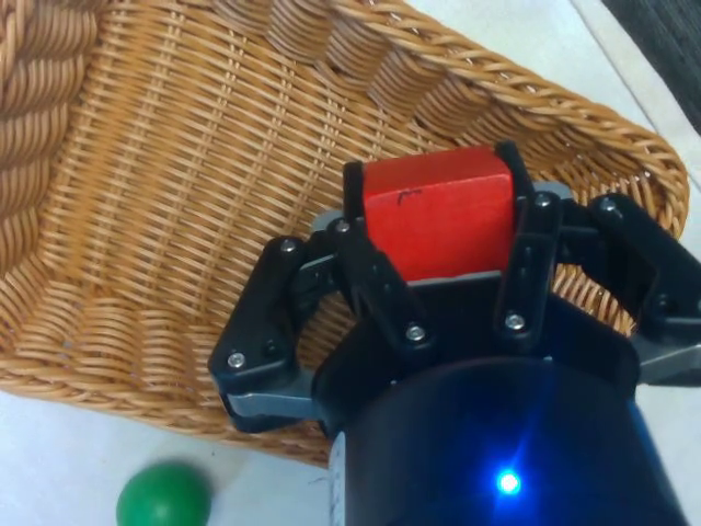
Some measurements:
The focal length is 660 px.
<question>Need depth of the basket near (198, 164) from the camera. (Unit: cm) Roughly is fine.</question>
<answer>30 centimetres.</answer>
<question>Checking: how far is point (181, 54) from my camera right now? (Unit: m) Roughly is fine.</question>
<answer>Somewhere near 0.29 metres.</answer>
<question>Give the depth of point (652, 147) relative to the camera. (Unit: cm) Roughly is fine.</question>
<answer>Looks like 31 centimetres.</answer>
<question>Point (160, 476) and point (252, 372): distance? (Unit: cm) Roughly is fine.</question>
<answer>21 centimetres</answer>
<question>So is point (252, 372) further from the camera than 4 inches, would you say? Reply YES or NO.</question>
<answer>YES.</answer>
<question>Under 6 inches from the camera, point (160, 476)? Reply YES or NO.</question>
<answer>NO.</answer>
